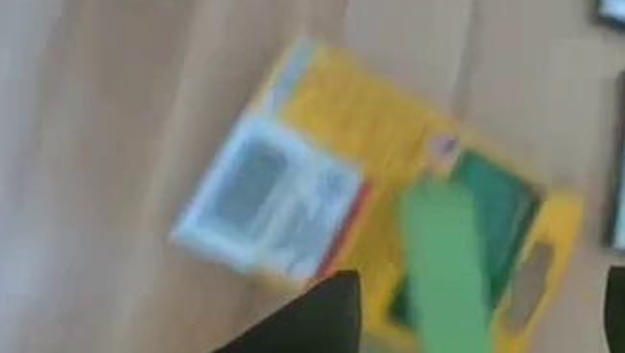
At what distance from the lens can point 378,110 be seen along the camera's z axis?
19.7cm

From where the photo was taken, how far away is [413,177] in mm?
196

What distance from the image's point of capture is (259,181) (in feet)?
0.620

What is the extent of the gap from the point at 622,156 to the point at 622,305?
14.9cm

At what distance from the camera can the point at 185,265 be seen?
0.191 m

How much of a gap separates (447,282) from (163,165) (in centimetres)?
9.1

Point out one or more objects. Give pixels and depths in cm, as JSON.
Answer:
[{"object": "short green stick", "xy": [443, 284], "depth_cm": 18.6}, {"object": "yellow-and-green crayon box", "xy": [286, 188], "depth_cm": 19.0}]

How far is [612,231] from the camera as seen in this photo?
0.214 metres

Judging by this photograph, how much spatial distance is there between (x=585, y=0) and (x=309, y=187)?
13.2 cm

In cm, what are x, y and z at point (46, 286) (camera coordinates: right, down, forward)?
(-7.1, 3.0, 18.5)

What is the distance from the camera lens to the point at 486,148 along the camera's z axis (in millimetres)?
201

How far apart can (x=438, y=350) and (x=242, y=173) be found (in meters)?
0.078

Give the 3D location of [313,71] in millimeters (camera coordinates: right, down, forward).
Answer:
(1, -32, 196)

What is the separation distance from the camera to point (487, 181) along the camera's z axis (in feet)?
0.656

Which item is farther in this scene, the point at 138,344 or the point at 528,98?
the point at 528,98

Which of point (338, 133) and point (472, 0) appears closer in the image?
point (338, 133)

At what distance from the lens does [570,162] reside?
0.708 feet
